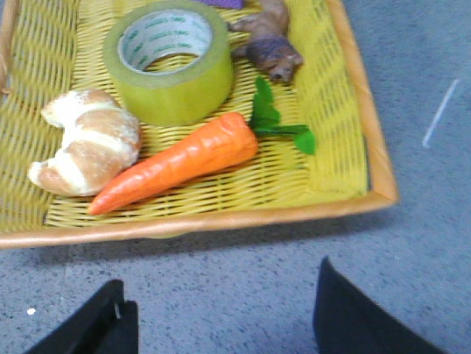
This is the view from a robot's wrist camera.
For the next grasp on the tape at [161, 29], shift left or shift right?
left
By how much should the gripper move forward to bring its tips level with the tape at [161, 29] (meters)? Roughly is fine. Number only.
0.34
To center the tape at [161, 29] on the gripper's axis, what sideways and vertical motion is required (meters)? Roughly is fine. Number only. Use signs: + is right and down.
[-0.06, -0.07]
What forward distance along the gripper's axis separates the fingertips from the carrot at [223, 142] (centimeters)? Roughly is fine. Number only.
23
